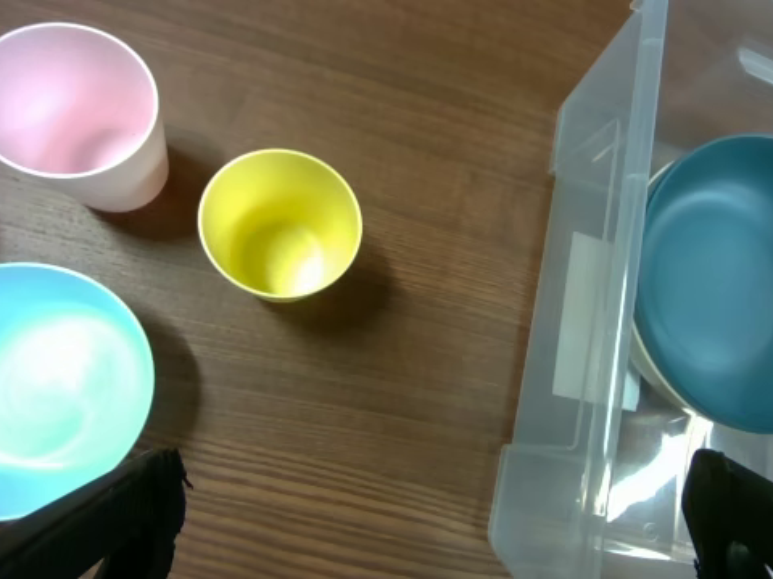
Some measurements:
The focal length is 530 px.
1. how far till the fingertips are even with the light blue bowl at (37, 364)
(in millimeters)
Approx. 164 mm
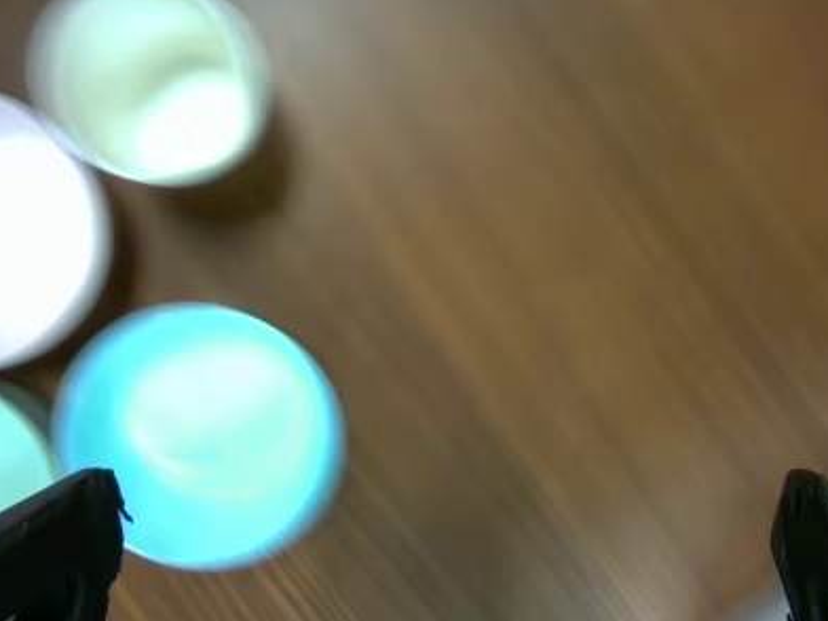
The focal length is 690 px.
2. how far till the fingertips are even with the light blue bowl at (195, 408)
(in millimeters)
Approx. 207 mm
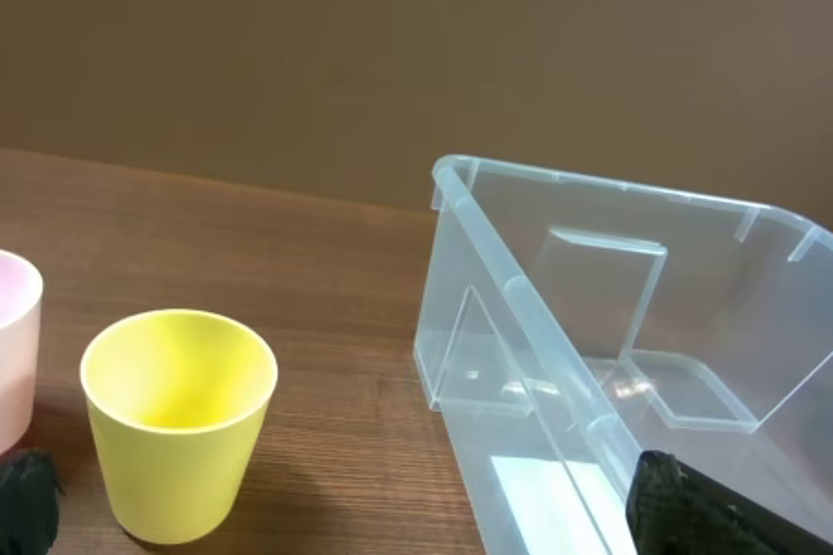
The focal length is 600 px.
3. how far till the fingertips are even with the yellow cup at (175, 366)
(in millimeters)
Approx. 160 mm
